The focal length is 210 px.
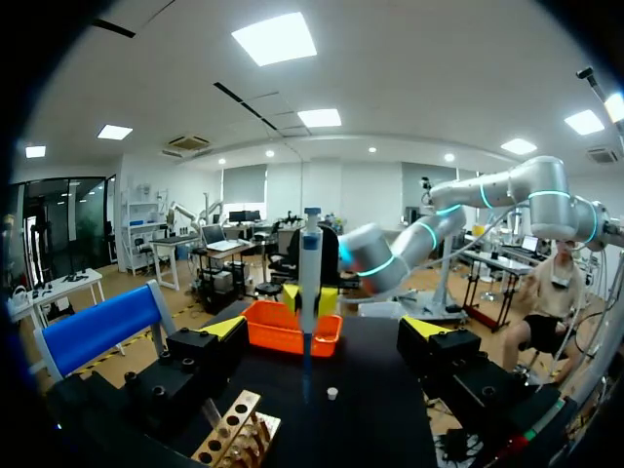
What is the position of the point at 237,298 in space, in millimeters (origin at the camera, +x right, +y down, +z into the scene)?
(-1105, 719, 2485)

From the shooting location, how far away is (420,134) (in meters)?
3.044

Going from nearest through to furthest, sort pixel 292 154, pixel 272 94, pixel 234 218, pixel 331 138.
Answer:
pixel 272 94, pixel 331 138, pixel 292 154, pixel 234 218

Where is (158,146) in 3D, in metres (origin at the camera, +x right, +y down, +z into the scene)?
(-3.324, -1.978, 2.868)

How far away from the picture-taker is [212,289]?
218.1cm

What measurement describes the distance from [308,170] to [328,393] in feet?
18.142

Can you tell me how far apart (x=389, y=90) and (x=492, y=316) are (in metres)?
3.055

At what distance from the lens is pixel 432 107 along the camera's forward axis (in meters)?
2.035

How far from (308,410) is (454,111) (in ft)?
10.686

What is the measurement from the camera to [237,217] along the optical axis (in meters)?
5.741

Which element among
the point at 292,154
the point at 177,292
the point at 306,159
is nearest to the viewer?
the point at 177,292

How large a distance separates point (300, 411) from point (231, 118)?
3.449 m

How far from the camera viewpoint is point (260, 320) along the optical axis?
669 mm

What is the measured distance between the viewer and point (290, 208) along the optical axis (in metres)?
5.562

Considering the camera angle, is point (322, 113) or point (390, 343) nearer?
point (390, 343)

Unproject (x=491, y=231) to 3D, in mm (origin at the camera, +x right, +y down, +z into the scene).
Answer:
(3278, -238, 3002)

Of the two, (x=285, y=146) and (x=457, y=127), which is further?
(x=285, y=146)

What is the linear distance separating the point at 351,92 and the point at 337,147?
2.140m

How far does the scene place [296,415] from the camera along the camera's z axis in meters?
0.310

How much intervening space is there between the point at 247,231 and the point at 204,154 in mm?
2383

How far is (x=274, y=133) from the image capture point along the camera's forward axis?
3416 millimetres

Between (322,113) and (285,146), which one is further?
(285,146)

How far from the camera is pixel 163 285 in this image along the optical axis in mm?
2617
